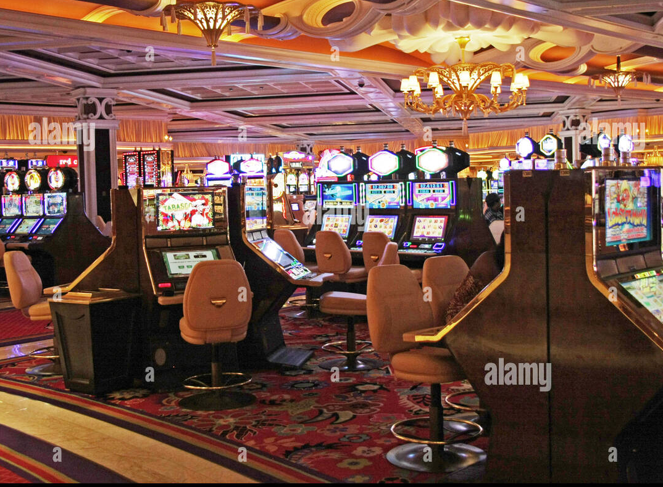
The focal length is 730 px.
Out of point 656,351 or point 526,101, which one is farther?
point 526,101

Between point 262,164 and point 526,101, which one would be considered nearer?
point 262,164

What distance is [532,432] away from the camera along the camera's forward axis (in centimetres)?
278

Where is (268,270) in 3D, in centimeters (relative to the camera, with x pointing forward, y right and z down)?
(517, -44, 20)

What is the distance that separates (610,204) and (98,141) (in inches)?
400

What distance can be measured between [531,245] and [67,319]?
9.95ft

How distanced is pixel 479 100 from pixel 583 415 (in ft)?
24.6

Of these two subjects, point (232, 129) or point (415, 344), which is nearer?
point (415, 344)

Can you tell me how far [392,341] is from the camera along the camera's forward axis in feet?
10.9

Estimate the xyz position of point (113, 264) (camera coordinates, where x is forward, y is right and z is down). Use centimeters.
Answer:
(486, -145, 14)

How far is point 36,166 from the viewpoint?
49.8 feet

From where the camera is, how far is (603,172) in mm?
2672

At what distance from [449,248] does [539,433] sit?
13.0 feet

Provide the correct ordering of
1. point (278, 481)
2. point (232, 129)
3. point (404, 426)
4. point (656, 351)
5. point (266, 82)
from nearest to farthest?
point (656, 351) → point (278, 481) → point (404, 426) → point (266, 82) → point (232, 129)

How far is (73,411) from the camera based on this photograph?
418 centimetres

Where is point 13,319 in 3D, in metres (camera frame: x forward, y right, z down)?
(7.46, -3.24, 0.78)

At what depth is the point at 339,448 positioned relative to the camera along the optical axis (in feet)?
11.4

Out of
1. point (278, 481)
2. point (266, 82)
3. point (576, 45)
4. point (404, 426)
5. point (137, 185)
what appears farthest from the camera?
point (266, 82)

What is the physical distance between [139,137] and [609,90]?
9938 mm

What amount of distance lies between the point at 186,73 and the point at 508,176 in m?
8.84

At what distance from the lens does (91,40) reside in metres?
7.86

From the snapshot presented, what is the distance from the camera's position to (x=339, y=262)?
6.35 m

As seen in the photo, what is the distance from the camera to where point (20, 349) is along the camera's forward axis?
591cm
